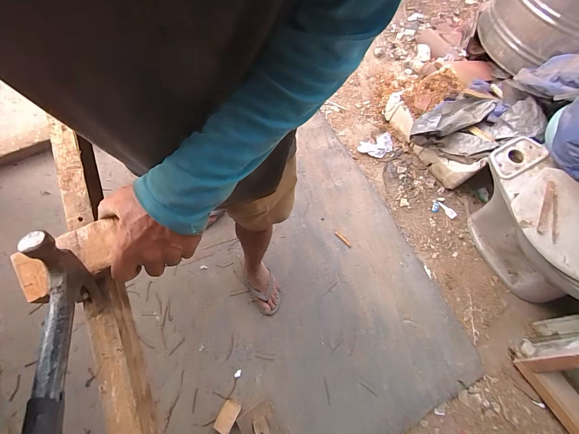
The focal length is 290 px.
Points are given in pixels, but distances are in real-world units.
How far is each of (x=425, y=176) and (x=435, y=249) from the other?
352mm

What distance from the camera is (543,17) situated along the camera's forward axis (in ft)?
4.372

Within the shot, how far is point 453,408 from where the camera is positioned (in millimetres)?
1097

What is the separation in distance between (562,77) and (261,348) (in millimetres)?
1559

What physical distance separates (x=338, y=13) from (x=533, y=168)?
1093mm

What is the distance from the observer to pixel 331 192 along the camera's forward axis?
131.8 cm

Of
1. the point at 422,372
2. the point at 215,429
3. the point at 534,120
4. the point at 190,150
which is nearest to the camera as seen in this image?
the point at 190,150

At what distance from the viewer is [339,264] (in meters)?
1.206

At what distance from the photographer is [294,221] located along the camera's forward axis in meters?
1.275

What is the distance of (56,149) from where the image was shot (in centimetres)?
41.1

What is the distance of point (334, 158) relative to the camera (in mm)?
1380

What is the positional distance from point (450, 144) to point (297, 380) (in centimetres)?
117.0

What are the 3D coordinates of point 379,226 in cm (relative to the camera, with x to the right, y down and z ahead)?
(39.5, 4.1, 127.9)

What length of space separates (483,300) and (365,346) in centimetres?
58.0

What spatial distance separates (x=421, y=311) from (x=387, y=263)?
0.225 metres

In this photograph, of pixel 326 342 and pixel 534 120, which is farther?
pixel 534 120

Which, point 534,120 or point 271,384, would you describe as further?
point 534,120

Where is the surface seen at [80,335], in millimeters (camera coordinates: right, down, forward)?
(-757, 429, 1063)

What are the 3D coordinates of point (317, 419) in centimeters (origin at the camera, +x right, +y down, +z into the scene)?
(9.5, 70.2, 101.5)

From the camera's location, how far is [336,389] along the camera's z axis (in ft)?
3.465

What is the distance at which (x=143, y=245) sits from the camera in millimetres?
321

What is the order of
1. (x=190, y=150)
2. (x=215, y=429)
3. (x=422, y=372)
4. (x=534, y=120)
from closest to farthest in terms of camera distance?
(x=190, y=150)
(x=215, y=429)
(x=422, y=372)
(x=534, y=120)
